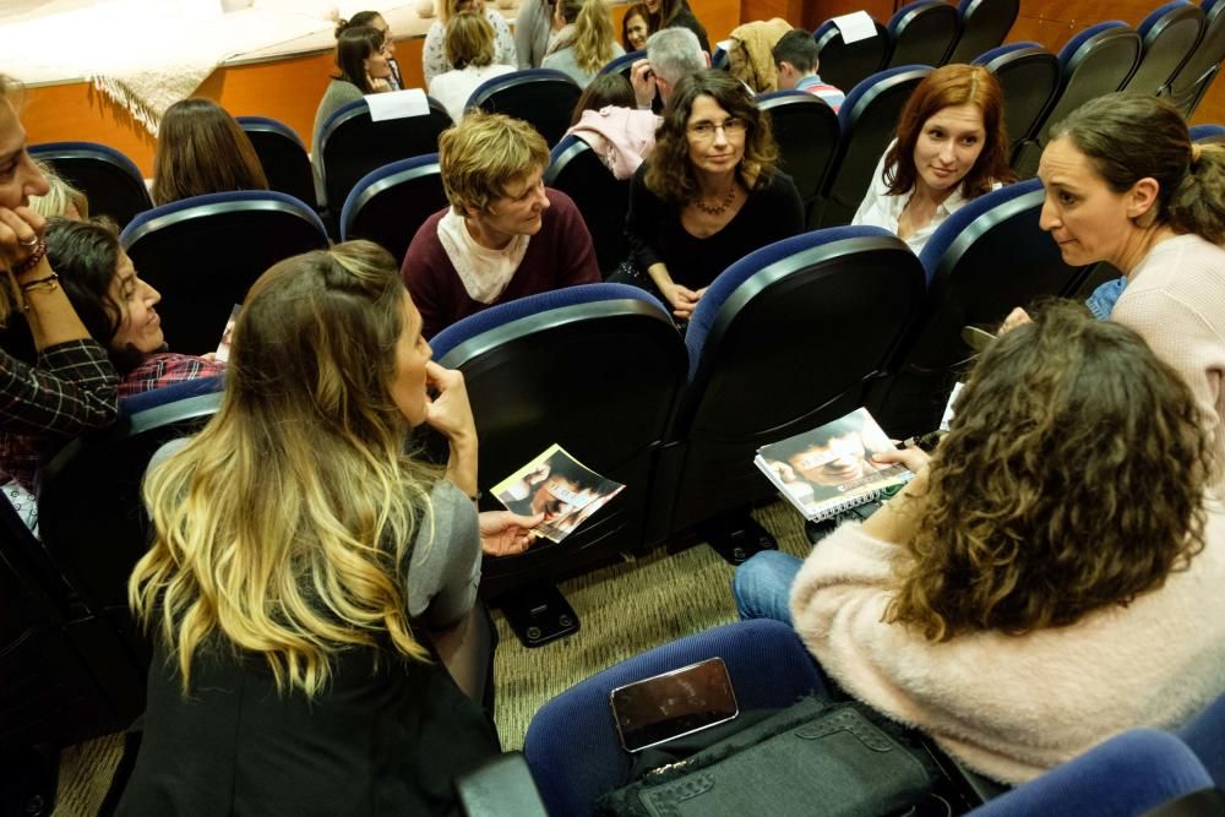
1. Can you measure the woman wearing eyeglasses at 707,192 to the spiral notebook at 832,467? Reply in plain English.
102cm or so.
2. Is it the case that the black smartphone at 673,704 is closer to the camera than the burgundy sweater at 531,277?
yes
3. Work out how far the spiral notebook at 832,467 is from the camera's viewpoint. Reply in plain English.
The camera is 166cm from the spiral notebook at 832,467.
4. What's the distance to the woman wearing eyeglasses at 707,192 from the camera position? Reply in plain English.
Somewhere near 242cm.
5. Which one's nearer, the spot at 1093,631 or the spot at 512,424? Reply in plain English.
The spot at 1093,631 is nearer.
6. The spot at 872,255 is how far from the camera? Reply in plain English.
Maybe 162cm.
